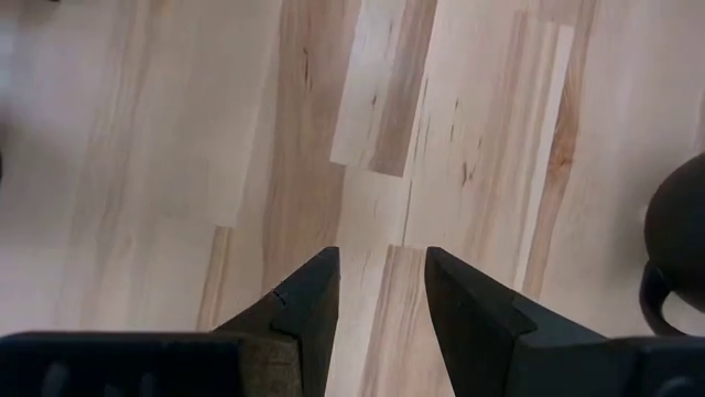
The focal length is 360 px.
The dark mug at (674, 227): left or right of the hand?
right
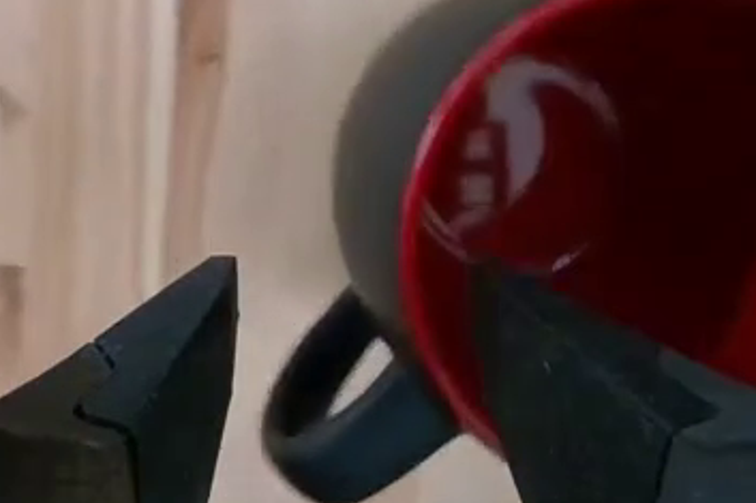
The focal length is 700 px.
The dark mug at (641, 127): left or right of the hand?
right
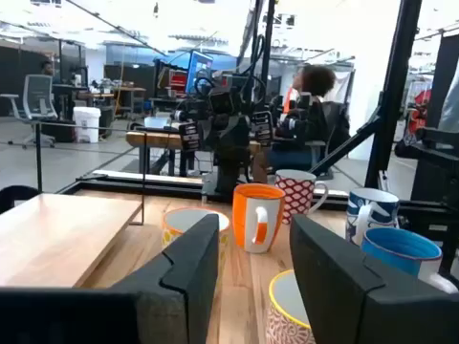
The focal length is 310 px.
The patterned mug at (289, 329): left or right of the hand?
right
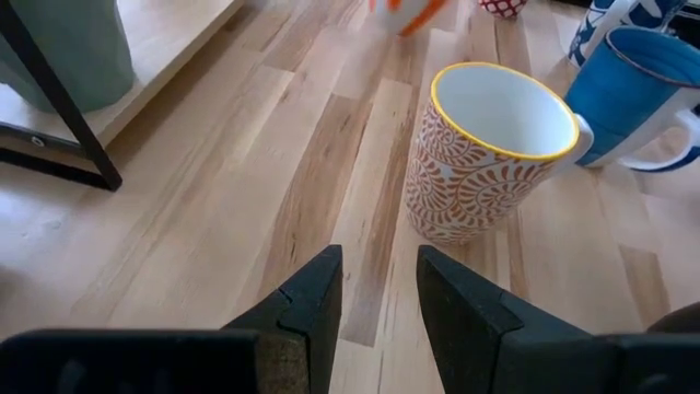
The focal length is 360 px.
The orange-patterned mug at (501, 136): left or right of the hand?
right
